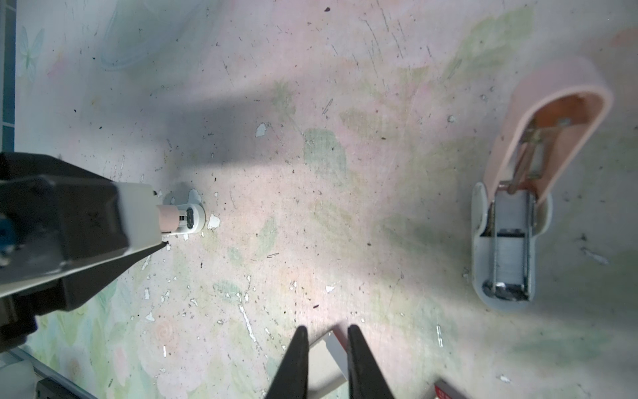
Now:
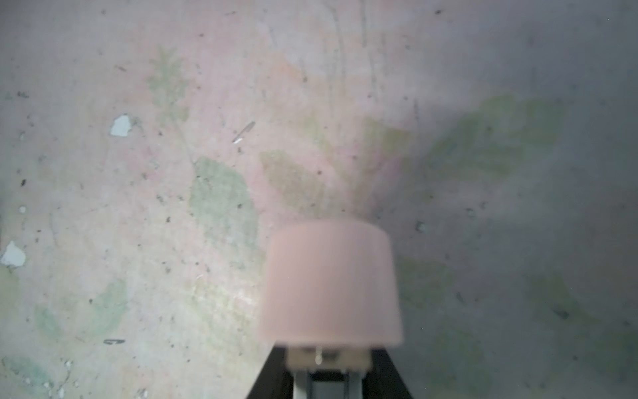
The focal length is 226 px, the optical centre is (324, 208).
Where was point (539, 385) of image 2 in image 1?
[577, 197]
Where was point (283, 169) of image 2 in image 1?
[354, 117]
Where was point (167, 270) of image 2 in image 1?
[297, 201]
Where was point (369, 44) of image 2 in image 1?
[390, 28]
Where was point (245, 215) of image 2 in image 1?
[336, 153]
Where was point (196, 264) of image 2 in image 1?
[313, 192]
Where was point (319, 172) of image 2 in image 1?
[376, 111]
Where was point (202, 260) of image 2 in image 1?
[316, 188]
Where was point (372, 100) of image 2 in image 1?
[400, 57]
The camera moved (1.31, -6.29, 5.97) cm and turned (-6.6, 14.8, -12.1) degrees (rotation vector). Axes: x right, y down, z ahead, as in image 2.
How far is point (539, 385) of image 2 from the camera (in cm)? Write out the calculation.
Same point in image 1: (577, 197)
Lens distortion: small, but non-square pixels can throw off triangulation
Estimated depth ≈ 9.0 cm
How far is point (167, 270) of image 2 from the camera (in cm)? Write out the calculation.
Same point in image 1: (297, 201)
Lens distortion: small
Corrected for the turn = (297, 201) rotated by (6.6, -14.8, 12.1) degrees = (239, 161)
Parallax in y = 161 - 270 = -109 px
Pixels from centre = 161 - 208 = -47 px
Depth = (focal length × move down - pixels from centre × move ahead) / parallax = (226 × (-6.29) - (-47) × 5.97) / (-109) = (-1421.54 - (-280.59)) / (-109) = -1140.95 / (-109) = 10.5 cm
